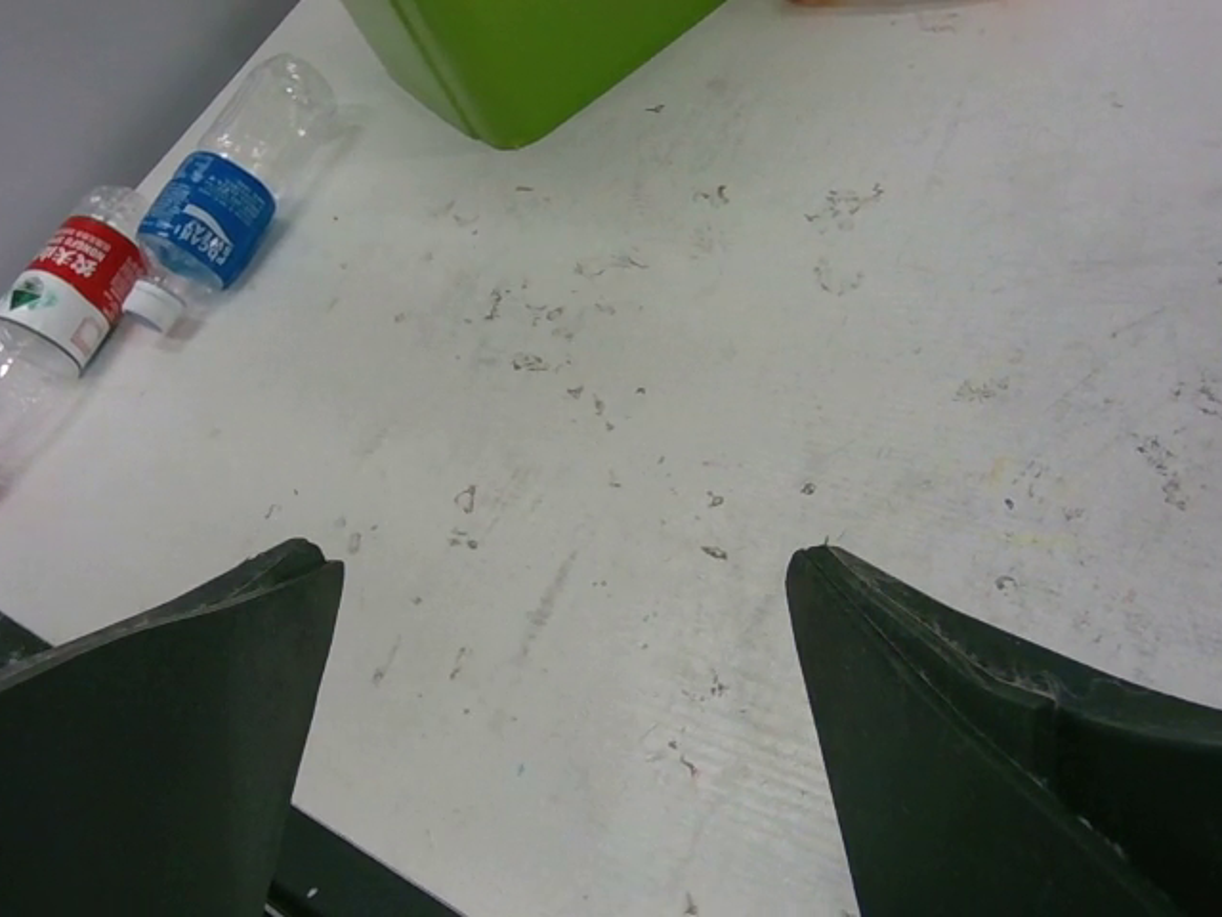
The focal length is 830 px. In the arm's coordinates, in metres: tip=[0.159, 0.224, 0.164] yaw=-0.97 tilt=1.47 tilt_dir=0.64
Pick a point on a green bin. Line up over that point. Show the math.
Green bin: pixel (506, 62)
Spot straight below the gripper: (741, 769)
Offset right in the image ≈ -0.084 m
Offset up in the image ≈ 0.387 m
Image right, in the arm's axes = (cos(yaw), sin(yaw)) = (cos(-0.97), sin(-0.97)) = (0.565, -0.825)
Image up, in the arm's axes = (-sin(yaw), cos(yaw)) = (0.825, 0.565)
Move = offset right × image right + offset up × image up = -0.084 × (0.565, -0.825) + 0.387 × (0.825, 0.565) = (0.272, 0.288) m
Target = tip + move = (0.159, 0.224) + (0.272, 0.288) = (0.431, 0.512) m
Distance to move = √(0.272² + 0.288²) = 0.396 m
Lined up to begin with (within 0.02 m)? 0.396 ≥ 0.02, so no
